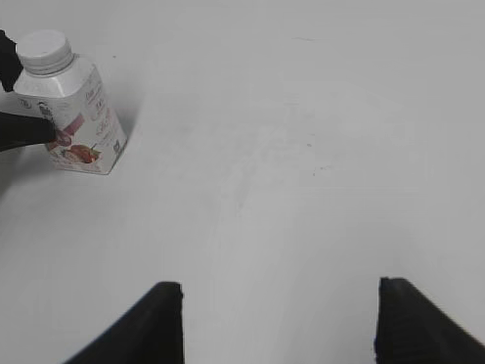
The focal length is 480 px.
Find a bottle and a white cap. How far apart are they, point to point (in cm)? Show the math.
Bottle: at (59, 86), depth ≈ 38.8 cm
White cap: at (43, 51), depth ≈ 37.6 cm
Gap in the image plane ≈ 2.5 cm
Depth gap = 38.8 − 37.6 = 1.2 cm
Total distance = √(gap in the image plane² + depth gap²) = √(2.5² + 1.2²) = 2.8 cm
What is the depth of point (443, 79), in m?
0.53
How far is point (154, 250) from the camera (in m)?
0.41
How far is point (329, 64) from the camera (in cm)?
55.3
